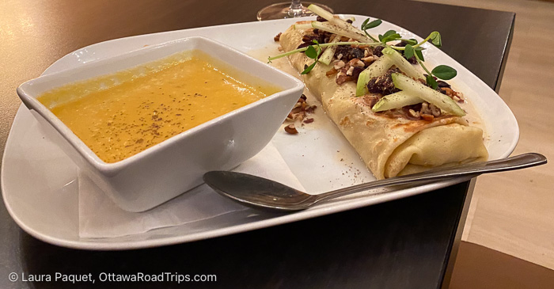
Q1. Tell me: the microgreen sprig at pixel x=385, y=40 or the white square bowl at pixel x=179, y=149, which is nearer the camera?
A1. the white square bowl

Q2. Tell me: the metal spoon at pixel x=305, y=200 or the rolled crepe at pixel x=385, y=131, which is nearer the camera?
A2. the metal spoon

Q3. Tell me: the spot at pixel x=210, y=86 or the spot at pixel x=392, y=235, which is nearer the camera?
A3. the spot at pixel x=392, y=235

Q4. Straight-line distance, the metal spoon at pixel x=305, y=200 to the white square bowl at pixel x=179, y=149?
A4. 0.073 metres

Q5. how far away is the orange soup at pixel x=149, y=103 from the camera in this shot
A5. 0.392 metres

